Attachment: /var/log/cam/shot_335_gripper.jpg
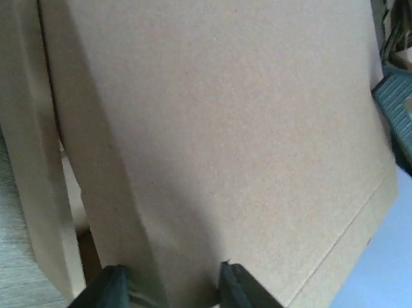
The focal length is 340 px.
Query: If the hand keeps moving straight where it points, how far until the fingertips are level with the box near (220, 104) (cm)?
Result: 2.4
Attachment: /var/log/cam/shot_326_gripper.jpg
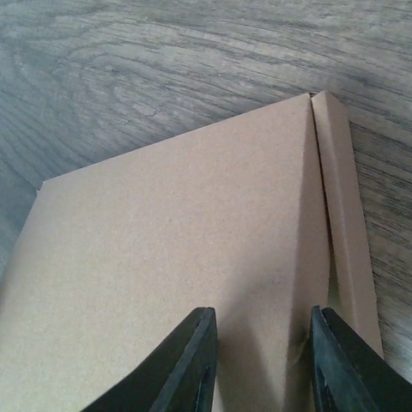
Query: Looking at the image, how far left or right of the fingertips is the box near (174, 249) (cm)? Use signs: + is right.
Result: -3.4
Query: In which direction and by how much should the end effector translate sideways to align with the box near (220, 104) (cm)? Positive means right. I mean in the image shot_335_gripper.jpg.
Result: 1.4
